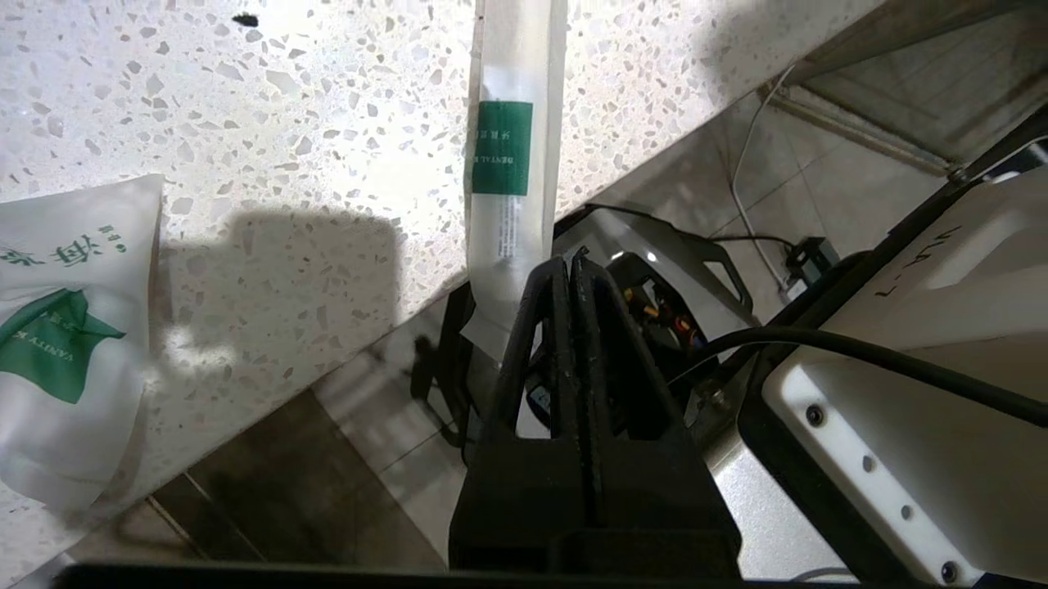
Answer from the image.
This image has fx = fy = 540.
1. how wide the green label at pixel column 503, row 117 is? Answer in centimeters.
1.7 cm.
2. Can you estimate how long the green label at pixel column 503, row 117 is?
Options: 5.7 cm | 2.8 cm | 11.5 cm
2.8 cm
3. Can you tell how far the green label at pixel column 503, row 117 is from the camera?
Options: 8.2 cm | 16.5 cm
16.5 cm
